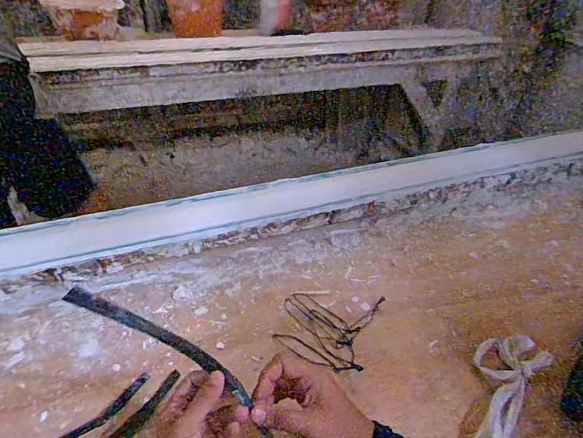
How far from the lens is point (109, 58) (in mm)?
1417

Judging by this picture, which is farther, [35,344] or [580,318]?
[580,318]

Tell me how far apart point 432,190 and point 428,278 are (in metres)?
0.208

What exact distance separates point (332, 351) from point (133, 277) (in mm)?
327

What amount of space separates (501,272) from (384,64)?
1265 mm

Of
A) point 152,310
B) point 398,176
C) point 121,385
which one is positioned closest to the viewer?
point 121,385

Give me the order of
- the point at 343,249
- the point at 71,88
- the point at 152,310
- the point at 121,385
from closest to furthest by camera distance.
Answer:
the point at 121,385
the point at 152,310
the point at 343,249
the point at 71,88

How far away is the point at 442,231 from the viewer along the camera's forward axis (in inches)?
29.03

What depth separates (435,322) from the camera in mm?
566

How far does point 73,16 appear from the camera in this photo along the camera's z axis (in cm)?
139.1

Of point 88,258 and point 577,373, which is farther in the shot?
point 88,258

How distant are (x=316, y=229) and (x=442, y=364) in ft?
1.017

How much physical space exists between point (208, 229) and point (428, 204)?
0.425m

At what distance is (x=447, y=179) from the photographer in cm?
79.6

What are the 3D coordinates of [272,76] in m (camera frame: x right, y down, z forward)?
(-0.072, -0.534, 1.501)

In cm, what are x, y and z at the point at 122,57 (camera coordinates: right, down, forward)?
(-59.6, -57.0, 142.0)

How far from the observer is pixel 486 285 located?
2.097ft

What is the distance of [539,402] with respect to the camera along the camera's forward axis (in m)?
0.467

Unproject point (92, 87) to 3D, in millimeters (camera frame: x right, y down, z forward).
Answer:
(-653, -431, 1320)

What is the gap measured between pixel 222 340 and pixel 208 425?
0.180 meters

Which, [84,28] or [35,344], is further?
[84,28]

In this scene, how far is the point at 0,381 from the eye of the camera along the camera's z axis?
47.3 cm

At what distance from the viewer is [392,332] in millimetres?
548
